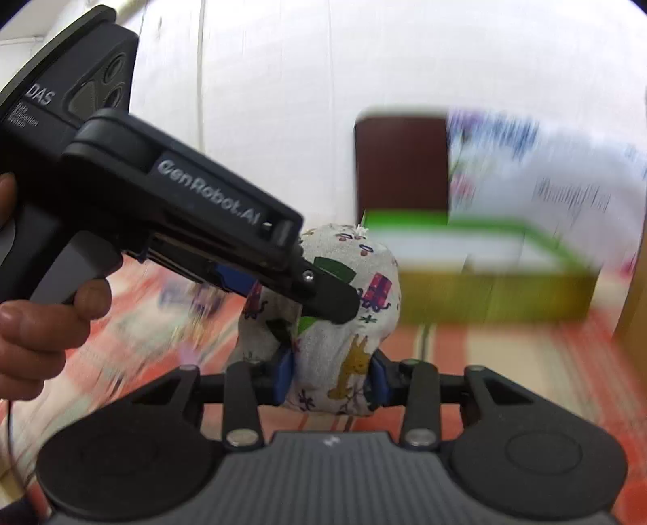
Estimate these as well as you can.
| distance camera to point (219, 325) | 0.302 m. |
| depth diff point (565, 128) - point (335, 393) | 0.245 m. |
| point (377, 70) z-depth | 0.442 m. |
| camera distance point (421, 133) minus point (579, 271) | 0.210 m. |
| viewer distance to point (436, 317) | 0.291 m. |
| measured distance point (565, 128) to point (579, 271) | 0.322 m. |
